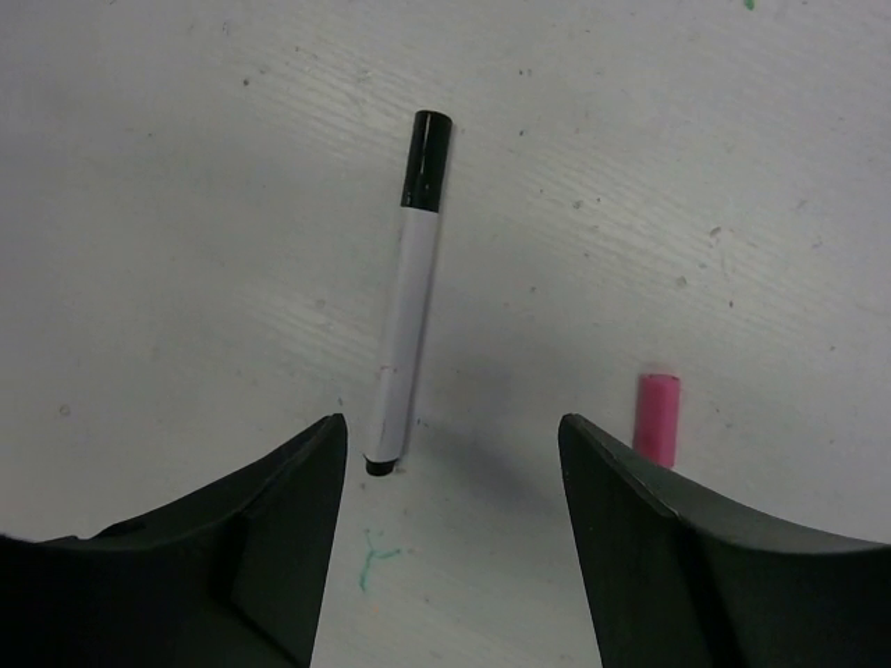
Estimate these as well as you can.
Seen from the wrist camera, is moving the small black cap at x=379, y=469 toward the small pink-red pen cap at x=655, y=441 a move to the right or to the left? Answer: right
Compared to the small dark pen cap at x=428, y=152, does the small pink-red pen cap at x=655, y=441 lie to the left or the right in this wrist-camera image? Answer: right
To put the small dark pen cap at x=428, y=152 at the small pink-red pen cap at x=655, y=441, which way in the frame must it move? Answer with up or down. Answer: down
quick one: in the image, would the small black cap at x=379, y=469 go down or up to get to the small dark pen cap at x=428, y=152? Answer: up
